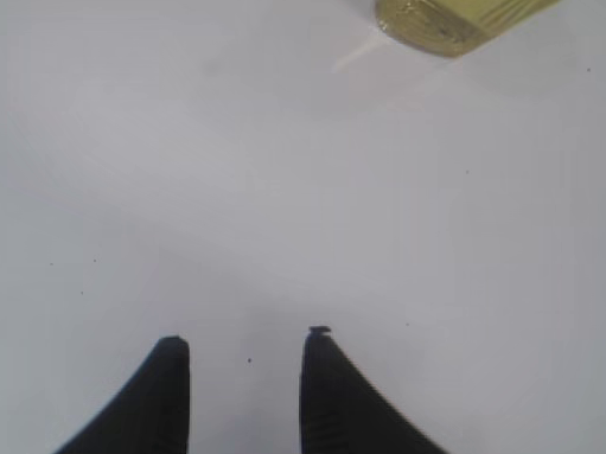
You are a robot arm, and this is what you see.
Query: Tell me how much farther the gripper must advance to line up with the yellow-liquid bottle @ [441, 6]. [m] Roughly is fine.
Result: 0.19 m along the approach axis.
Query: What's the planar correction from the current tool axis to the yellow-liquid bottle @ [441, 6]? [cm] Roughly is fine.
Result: It's 9 cm right and 7 cm up.
